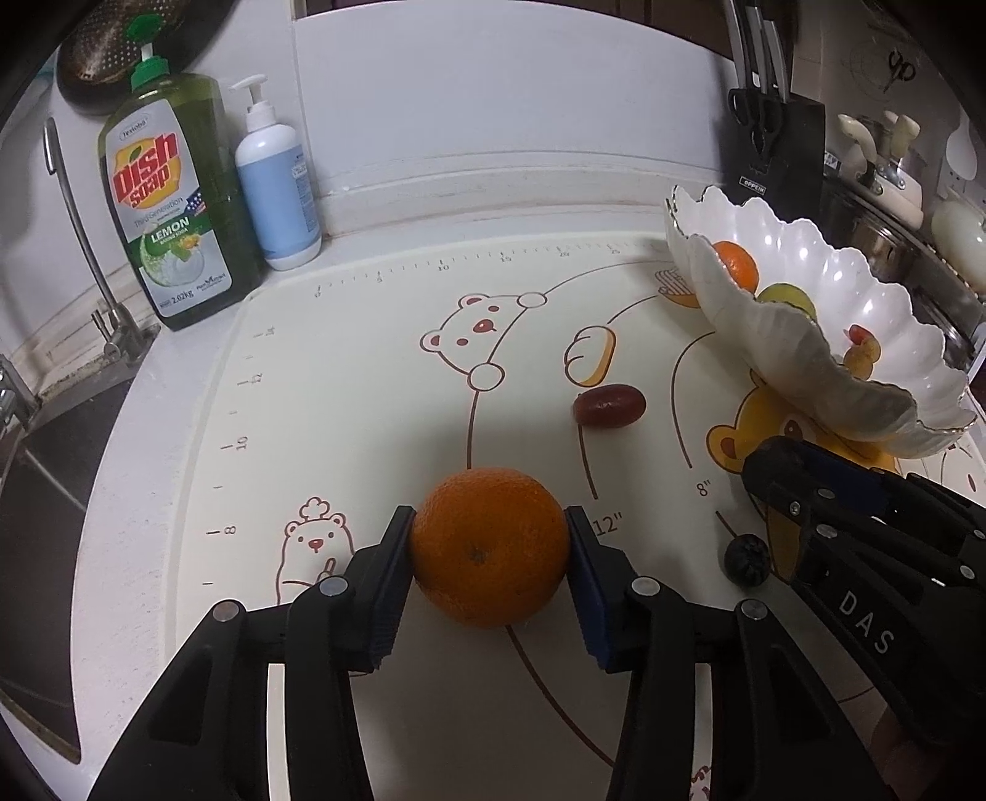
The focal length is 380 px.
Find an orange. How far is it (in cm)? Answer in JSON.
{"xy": [487, 535], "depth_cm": 9.4}
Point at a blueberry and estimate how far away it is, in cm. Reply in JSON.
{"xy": [747, 554], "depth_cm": 11.2}
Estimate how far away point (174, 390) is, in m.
0.20
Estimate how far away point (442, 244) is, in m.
0.30
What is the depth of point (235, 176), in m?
0.21
